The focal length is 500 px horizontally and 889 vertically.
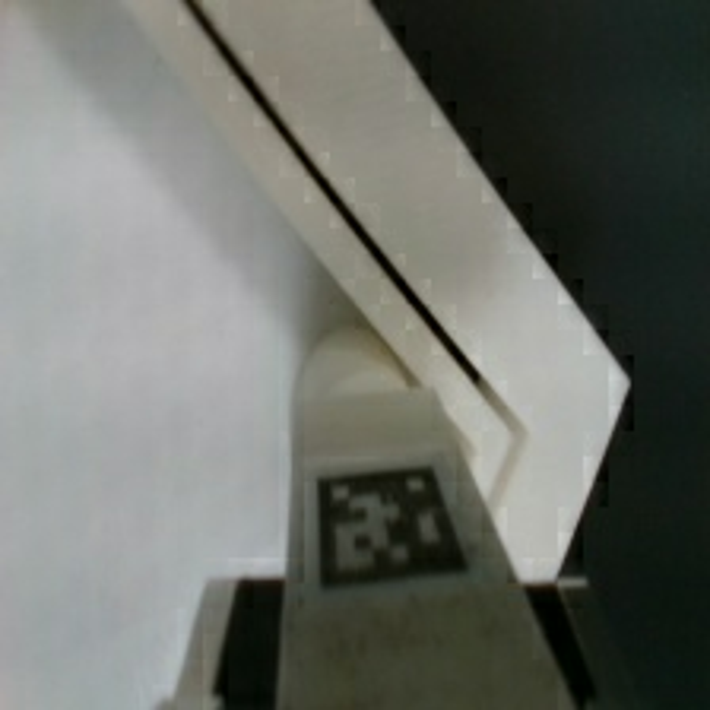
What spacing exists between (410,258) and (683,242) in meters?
0.099

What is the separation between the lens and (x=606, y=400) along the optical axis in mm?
122

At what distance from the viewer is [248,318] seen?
0.127 meters

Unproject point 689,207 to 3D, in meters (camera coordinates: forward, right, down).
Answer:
(0.151, 0.099, -0.024)

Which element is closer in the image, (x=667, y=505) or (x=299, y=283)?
(x=299, y=283)

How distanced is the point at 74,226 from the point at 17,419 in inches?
1.20

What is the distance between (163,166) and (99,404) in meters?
0.037

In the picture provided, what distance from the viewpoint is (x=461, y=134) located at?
5.29 inches

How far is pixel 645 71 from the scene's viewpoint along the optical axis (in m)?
0.142

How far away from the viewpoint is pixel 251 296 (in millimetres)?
127

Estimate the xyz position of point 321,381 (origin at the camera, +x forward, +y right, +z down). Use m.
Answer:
(0.112, -0.009, 0.004)

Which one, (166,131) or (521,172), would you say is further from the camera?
(521,172)

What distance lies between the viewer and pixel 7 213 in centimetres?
11.4

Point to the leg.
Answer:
(388, 508)

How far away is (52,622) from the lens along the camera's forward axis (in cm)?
13.0

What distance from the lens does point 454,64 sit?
0.430ft

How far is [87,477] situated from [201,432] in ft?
0.093

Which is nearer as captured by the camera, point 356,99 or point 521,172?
point 356,99
